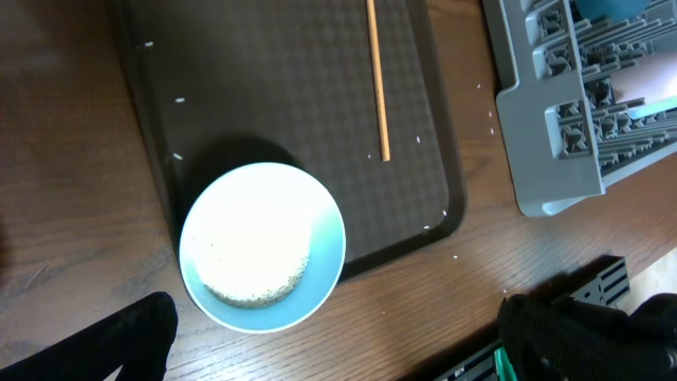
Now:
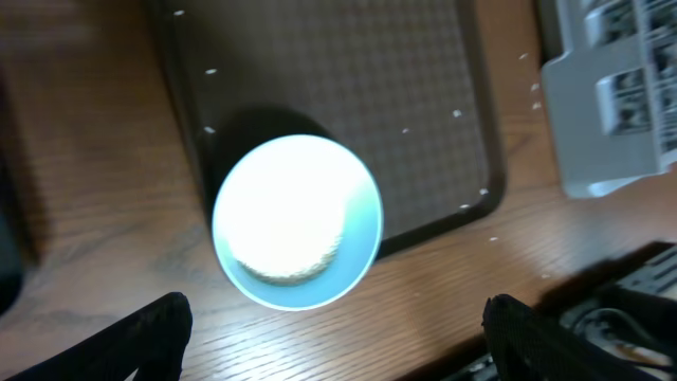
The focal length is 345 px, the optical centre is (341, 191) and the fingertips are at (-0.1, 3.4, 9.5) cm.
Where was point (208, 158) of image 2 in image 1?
[176, 185]
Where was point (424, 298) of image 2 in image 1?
[390, 316]
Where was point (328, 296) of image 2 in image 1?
[295, 318]
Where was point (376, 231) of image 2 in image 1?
[341, 253]
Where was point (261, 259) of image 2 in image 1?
[228, 282]
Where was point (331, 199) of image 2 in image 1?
[298, 223]
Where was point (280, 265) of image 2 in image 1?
[246, 287]
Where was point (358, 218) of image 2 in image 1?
[324, 241]
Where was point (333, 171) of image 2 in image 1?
[299, 197]
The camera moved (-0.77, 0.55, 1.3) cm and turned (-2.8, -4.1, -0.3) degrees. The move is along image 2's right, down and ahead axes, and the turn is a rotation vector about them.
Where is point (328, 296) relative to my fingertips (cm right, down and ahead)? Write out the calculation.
Same point in image 1: (295, 318)
Lens distortion: small
Without the rotation = (295, 318) rotated by (2.8, 4.1, 0.3) degrees = (320, 298)
Parallax in x = 320 - 328 = -8 px, too small to triangulate
Depth by eye ~ 24.4 cm
Right of the camera = (x - centre x) * depth / focal length = (328 - 341) * 24.4 / 345 = -0.9 cm
Down from the camera = (y - centre y) * depth / focal length = (296 - 191) * 24.4 / 345 = 7.4 cm
Offset = (right, down, depth) - fingertips = (-0.9, 7.4, 24.4) - (-0.1, 3.4, 9.5) = (-0.8, 4.0, 14.9) cm
Is that point where the fingertips would close? no
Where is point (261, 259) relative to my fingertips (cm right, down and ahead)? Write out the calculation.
Same point in image 1: (228, 282)
Lens distortion: small
Without the rotation = (228, 282) rotated by (2.8, 4.1, 0.3) degrees = (255, 262)
Parallax in x = 255 - 261 = -6 px, too small to triangulate
Depth by eye ~ 25.4 cm
Right of the camera = (x - centre x) * depth / focal length = (261 - 341) * 25.4 / 345 = -5.9 cm
Down from the camera = (y - centre y) * depth / focal length = (259 - 191) * 25.4 / 345 = 5.0 cm
Offset = (right, down, depth) - fingertips = (-5.9, 5.0, 25.4) - (-0.1, 3.4, 9.5) = (-5.8, 1.6, 15.9) cm
Is that point where the fingertips would close? no
